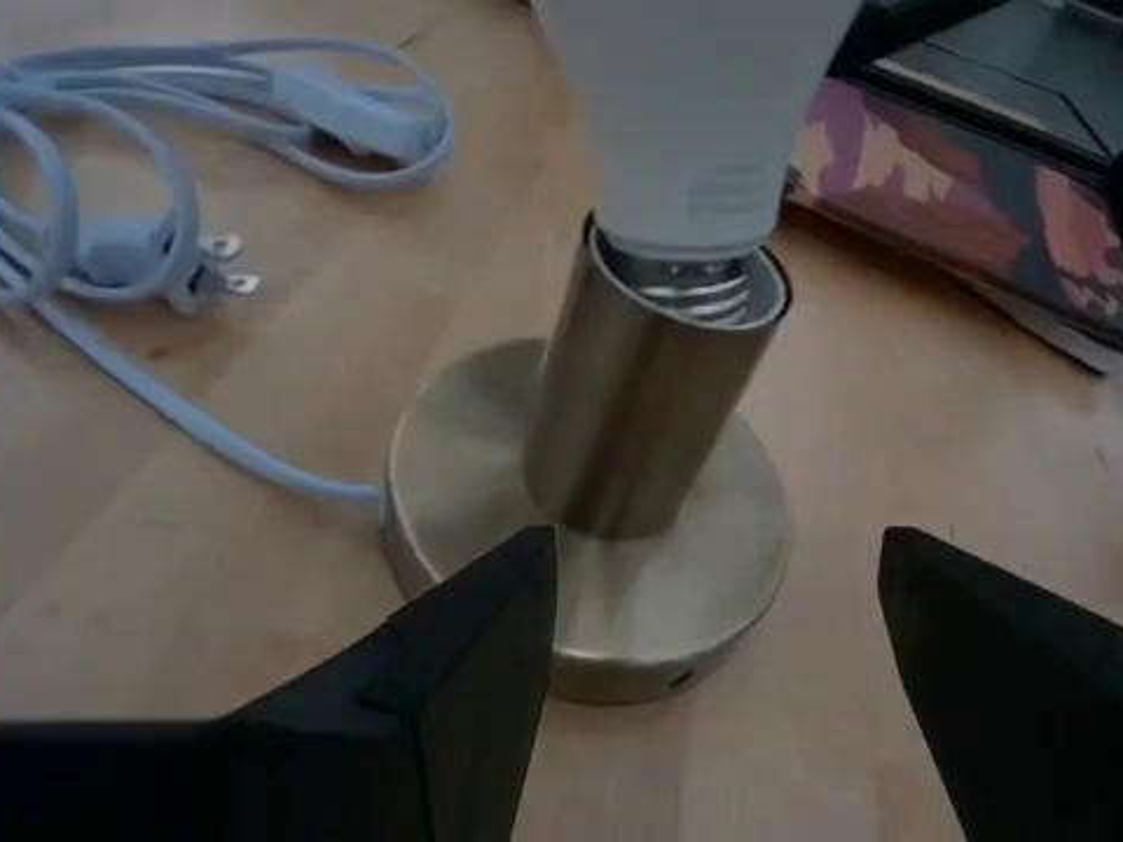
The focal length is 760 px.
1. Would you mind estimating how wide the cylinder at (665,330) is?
3.8 cm
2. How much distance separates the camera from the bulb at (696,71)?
Estimated at 10.4 cm.
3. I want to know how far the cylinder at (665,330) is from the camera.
Estimated at 12.8 cm.
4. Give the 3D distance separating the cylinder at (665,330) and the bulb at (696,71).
Looks like 4.1 cm.
